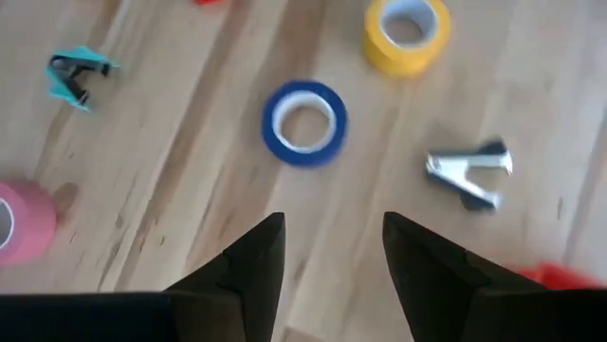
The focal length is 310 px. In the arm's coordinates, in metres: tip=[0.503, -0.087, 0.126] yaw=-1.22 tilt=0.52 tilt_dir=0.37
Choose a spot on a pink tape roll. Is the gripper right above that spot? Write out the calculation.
Pink tape roll: at (28, 217)
Where the gripper would land: (323, 223)
Offset right in the picture ≈ -0.212 m
Offset up in the picture ≈ 0.004 m
Picture right, in the arm's axes = (cos(yaw), sin(yaw)) = (cos(-1.22), sin(-1.22)) = (0.344, -0.939)
Picture up, in the arm's axes = (-sin(yaw), cos(yaw)) = (0.939, 0.344)
Move = offset right × picture right + offset up × picture up = -0.212 × (0.344, -0.939) + 0.004 × (0.939, 0.344) = (-0.069, 0.200) m
Goal = tip + move = (0.503, -0.087) + (-0.069, 0.200) = (0.434, 0.113) m
Distance to move = √((-0.069)² + 0.200²) = 0.212 m
Lined up (within 0.02 m)? 0.212 ≥ 0.02, so no
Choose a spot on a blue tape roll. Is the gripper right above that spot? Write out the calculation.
Blue tape roll: at (300, 93)
Where the gripper would land: (323, 223)
Offset right in the picture ≈ -0.017 m
Offset up in the picture ≈ 0.090 m
Picture right, in the arm's axes = (cos(yaw), sin(yaw)) = (cos(-1.22), sin(-1.22)) = (0.344, -0.939)
Picture up, in the arm's axes = (-sin(yaw), cos(yaw)) = (0.939, 0.344)
Move = offset right × picture right + offset up × picture up = -0.017 × (0.344, -0.939) + 0.090 × (0.939, 0.344) = (0.079, 0.047) m
Goal = tip + move = (0.503, -0.087) + (0.079, 0.047) = (0.582, -0.040) m
Distance to move = √(0.079² + 0.047²) = 0.092 m
Lined up (within 0.02 m)? 0.092 ≥ 0.02, so no
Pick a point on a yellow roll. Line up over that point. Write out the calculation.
Yellow roll: at (401, 60)
Where the gripper would land: (323, 223)
Offset right in the picture ≈ 0.057 m
Offset up in the picture ≈ 0.115 m
Picture right, in the arm's axes = (cos(yaw), sin(yaw)) = (cos(-1.22), sin(-1.22)) = (0.344, -0.939)
Picture up, in the arm's axes = (-sin(yaw), cos(yaw)) = (0.939, 0.344)
Move = offset right × picture right + offset up × picture up = 0.057 × (0.344, -0.939) + 0.115 × (0.939, 0.344) = (0.128, -0.014) m
Goal = tip + move = (0.503, -0.087) + (0.128, -0.014) = (0.631, -0.101) m
Distance to move = √(0.128² + (-0.014)²) = 0.129 m
Already lined up (within 0.02 m)? 0.129 ≥ 0.02, so no
